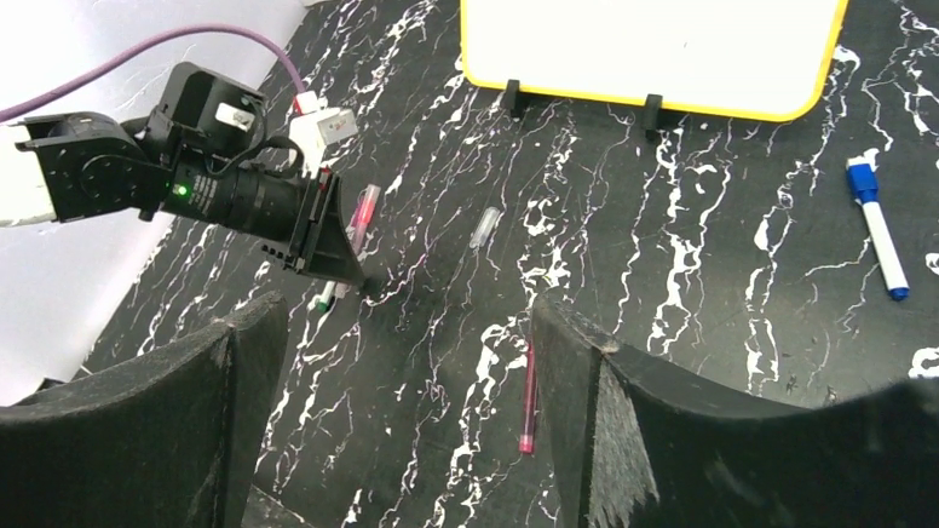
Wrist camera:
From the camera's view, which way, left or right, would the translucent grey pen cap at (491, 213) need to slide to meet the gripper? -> left
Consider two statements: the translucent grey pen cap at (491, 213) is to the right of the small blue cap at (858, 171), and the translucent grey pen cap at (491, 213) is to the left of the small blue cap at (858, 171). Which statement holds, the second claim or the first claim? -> the second claim
